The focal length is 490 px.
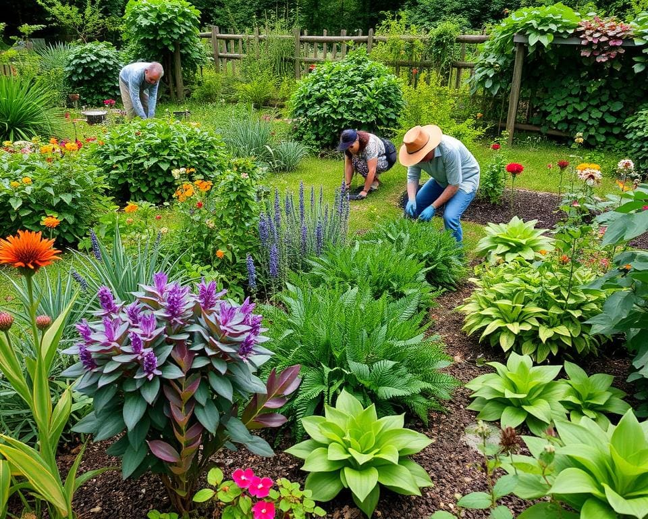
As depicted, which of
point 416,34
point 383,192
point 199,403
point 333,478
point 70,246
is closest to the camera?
point 199,403

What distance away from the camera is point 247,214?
3713 millimetres

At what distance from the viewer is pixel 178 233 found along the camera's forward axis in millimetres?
3852

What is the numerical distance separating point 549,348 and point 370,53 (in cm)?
937

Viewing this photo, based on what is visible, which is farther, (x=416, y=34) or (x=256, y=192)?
(x=416, y=34)

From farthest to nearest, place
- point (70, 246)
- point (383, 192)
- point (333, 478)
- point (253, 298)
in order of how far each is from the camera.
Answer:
point (383, 192), point (70, 246), point (253, 298), point (333, 478)

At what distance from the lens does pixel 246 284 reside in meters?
3.88

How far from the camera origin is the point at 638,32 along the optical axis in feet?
23.3

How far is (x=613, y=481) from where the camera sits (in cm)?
178

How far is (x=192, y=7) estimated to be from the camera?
11.4 meters

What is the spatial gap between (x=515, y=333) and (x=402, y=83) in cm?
677

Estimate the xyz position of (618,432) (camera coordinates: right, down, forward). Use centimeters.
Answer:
(113, 66, 188)

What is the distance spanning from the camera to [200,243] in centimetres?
365

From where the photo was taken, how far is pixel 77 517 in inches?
77.3

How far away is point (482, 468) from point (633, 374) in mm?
949

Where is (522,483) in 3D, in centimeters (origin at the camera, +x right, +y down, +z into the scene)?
(73, 82, 180)

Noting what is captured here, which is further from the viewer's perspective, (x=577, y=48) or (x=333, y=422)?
(x=577, y=48)

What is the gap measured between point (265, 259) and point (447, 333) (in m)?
1.44

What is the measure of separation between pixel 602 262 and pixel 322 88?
574 centimetres

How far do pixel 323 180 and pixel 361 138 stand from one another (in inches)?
39.1

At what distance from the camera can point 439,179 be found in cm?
491

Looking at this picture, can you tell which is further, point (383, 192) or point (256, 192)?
point (383, 192)

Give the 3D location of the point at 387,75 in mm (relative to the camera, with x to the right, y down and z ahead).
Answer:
(1069, -3084, 8203)
